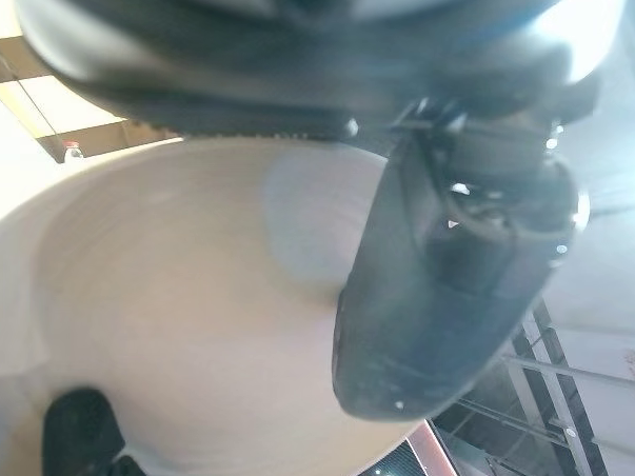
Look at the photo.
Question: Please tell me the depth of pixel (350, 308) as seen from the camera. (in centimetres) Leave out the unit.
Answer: 7.8

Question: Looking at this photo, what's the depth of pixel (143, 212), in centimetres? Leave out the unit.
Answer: 7.1

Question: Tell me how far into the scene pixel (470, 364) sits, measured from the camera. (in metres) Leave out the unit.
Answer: 0.067

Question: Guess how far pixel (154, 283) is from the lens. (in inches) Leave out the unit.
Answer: 3.3

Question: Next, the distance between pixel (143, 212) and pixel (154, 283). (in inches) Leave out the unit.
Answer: 0.8

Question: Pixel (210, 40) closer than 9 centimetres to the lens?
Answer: yes

